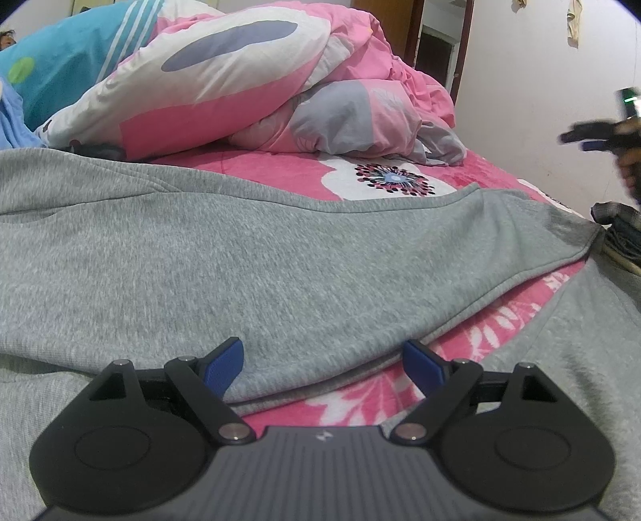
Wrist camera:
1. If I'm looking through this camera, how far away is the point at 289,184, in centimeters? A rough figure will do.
About 36 cm.
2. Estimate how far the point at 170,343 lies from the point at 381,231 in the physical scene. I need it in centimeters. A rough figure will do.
About 20 cm.
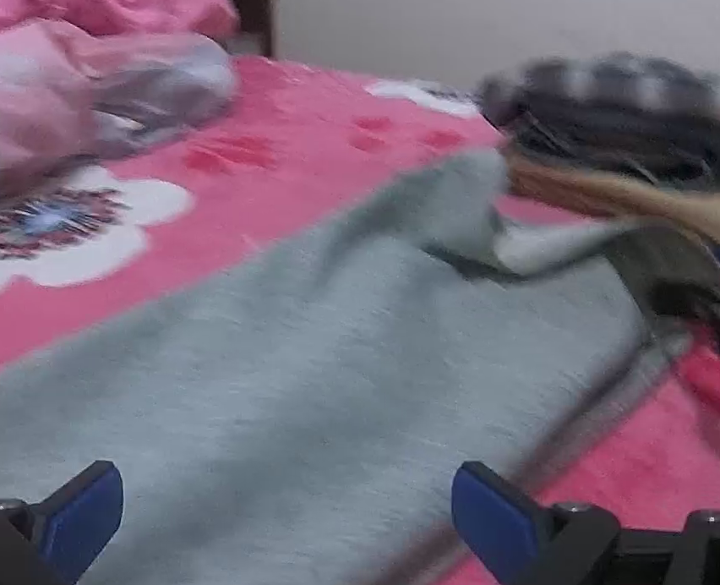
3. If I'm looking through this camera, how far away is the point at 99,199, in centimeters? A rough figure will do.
About 51 cm.
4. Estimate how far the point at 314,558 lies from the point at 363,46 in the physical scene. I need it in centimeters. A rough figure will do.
About 168 cm.
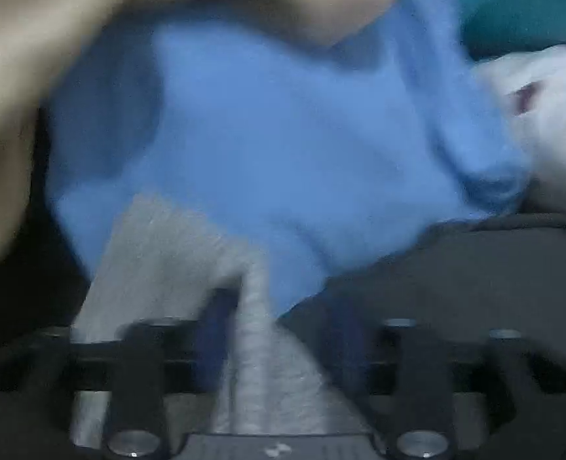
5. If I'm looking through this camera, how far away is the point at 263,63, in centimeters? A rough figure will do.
About 21 cm.
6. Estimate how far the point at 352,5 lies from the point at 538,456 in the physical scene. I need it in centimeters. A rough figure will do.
About 20 cm.
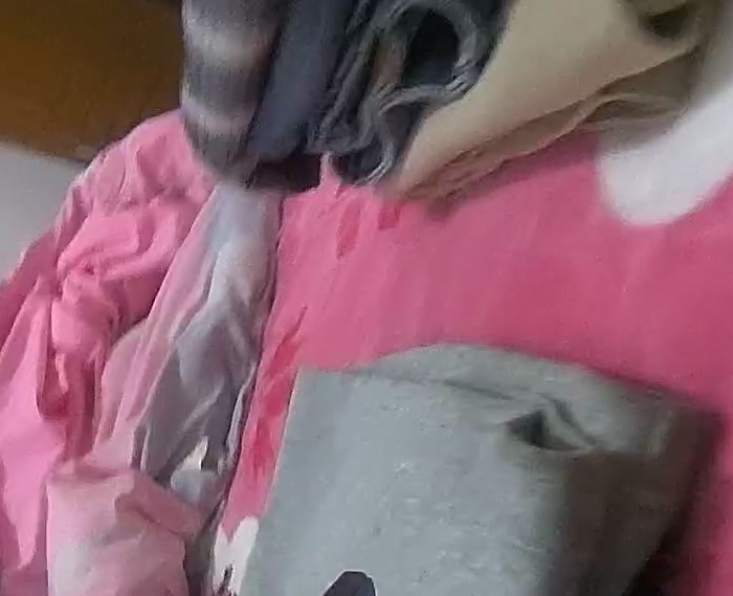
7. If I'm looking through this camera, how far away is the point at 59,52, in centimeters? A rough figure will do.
About 217 cm.
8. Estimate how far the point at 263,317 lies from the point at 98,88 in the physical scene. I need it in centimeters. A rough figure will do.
About 182 cm.
